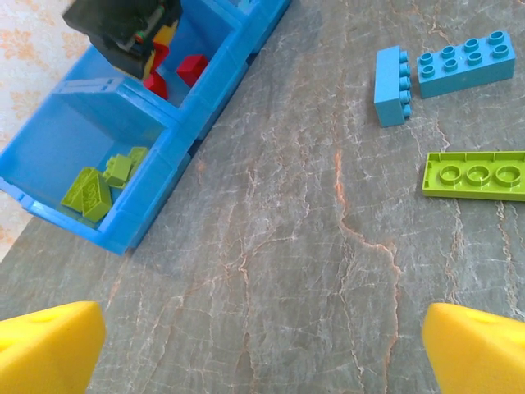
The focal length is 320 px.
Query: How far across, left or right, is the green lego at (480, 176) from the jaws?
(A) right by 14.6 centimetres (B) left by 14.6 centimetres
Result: (A) right by 14.6 centimetres
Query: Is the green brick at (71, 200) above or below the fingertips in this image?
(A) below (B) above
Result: (B) above
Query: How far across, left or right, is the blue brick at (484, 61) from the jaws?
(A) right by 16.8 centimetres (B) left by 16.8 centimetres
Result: (A) right by 16.8 centimetres
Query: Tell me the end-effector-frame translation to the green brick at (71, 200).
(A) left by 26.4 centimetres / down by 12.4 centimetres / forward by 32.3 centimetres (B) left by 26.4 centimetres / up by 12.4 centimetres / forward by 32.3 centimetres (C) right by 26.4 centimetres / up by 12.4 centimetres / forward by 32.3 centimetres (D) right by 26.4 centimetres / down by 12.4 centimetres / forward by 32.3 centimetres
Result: (A) left by 26.4 centimetres / down by 12.4 centimetres / forward by 32.3 centimetres
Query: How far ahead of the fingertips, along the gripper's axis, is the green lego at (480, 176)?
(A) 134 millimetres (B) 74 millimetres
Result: (A) 134 millimetres
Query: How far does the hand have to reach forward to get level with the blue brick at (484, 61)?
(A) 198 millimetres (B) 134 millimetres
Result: (A) 198 millimetres
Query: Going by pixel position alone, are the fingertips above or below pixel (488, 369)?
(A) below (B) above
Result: (B) above
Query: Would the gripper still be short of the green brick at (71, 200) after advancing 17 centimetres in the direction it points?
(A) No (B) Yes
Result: (B) Yes
